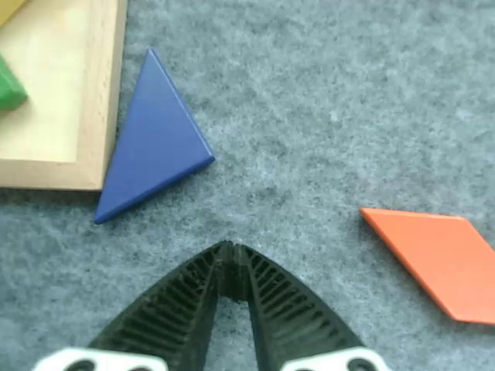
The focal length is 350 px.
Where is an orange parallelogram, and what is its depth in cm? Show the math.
Position in the image: (437, 260)
Opposite edges: (414, 277), (473, 226)
Apparent size = √((473 − 414)² + (277 − 226)²) = 78 px
Real size ≈ 2.7 cm
Distance from the camera = focal length × real size / apparent size = 350 × 2.7 / 78 = 12.1 cm
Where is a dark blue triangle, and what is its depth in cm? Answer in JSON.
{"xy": [151, 144], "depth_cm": 12.3}
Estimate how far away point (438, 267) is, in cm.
12.1
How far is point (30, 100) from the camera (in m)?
0.131
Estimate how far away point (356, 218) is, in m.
0.131
